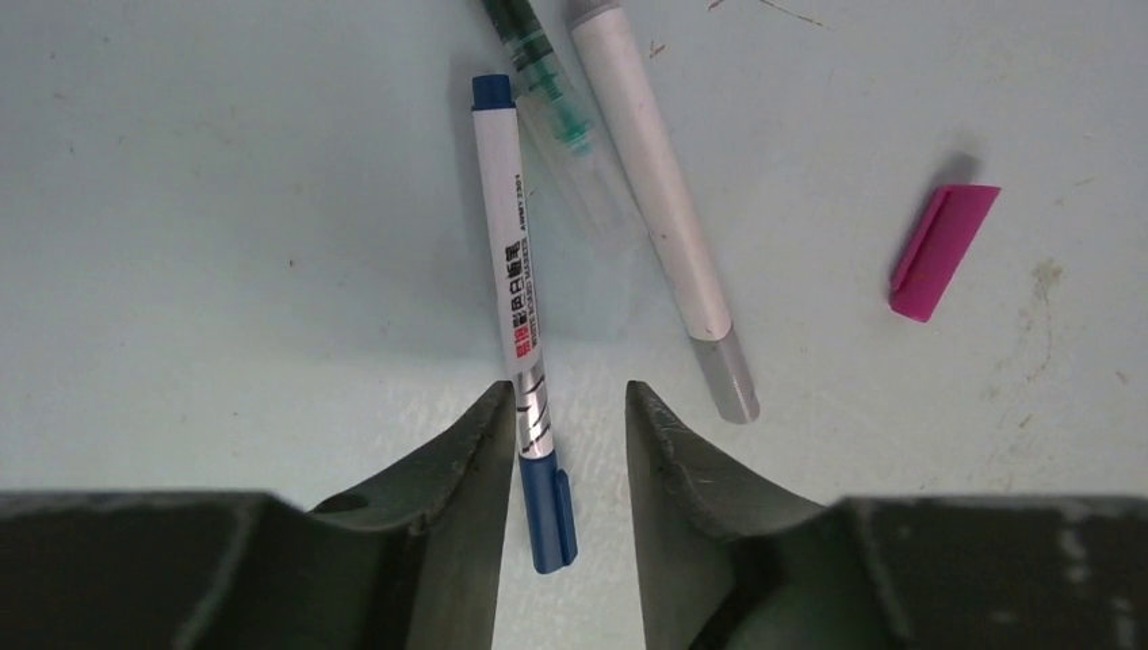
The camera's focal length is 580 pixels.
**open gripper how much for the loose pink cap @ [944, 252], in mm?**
16 millimeters

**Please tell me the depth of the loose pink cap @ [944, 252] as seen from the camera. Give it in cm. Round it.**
16 centimeters

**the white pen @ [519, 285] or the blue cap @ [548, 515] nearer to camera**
the white pen

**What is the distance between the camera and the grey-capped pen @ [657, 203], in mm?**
149 millimeters

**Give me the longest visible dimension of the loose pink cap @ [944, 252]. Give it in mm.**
40 millimeters

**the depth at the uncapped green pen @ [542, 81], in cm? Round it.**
14 centimeters

